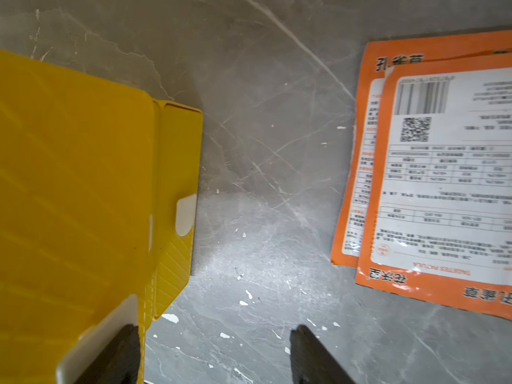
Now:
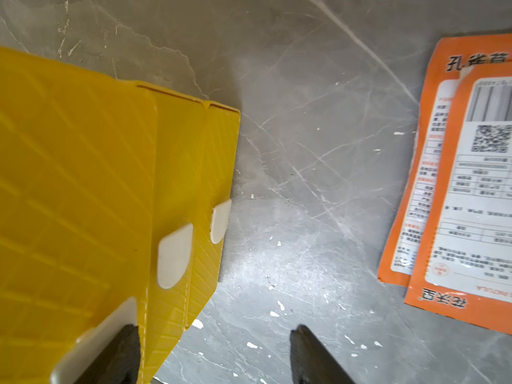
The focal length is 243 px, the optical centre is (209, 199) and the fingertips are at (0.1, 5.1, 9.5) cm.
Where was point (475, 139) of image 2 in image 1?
[402, 131]
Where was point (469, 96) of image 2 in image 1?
[394, 92]
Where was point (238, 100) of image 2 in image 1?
[200, 101]
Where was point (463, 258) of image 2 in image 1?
[400, 238]
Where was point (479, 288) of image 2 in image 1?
[415, 264]
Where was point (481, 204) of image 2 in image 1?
[411, 188]
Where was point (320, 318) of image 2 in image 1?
[284, 303]
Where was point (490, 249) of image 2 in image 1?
[421, 228]
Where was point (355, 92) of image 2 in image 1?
[301, 91]
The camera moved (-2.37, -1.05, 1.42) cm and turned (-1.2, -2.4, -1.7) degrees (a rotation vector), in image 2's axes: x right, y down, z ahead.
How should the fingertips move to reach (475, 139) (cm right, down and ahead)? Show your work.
In image 1: (402, 131)
Lens distortion: small
Without the rotation = (402, 131) rotated by (1.2, 2.4, 1.7) degrees = (423, 129)
Parallax in x = 423 - 475 = -52 px
Pixels from centre = 423 - 209 = 214 px
Depth = (focal length · move right - pixels from centre · move ahead) / parallax = (243 · (-2.37) - 214 · 1.42) / (-52) = (-575.91 - 303.88) / (-52) = -879.79 / (-52) = 16.9 cm
Right of the camera ≈ 18.5 cm
Down from the camera ≈ -3.9 cm
Offset = (right, down, depth) - fingertips = (18.5, -3.9, 16.9) - (0.1, 5.1, 9.5) = (18.4, -9.0, 7.4) cm
Between the fingers? no
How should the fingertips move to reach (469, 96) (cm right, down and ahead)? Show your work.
In image 1: (394, 92)
Lens distortion: small
Without the rotation = (394, 92) rotated by (1.2, 2.4, 1.7) degrees = (416, 88)
Parallax in x = 416 - 469 = -53 px
Pixels from centre = 416 - 209 = 207 px
Depth = (focal length · move right - pixels from centre · move ahead) / parallax = (243 · (-2.37) - 207 · 1.42) / (-53) = (-575.91 - 293.94) / (-53) = -869.85 / (-53) = 16.4 cm
Right of the camera ≈ 17.6 cm
Down from the camera ≈ -6.6 cm
Offset = (right, down, depth) - fingertips = (17.6, -6.6, 16.4) - (0.1, 5.1, 9.5) = (17.5, -11.7, 6.9) cm
Between the fingers? no
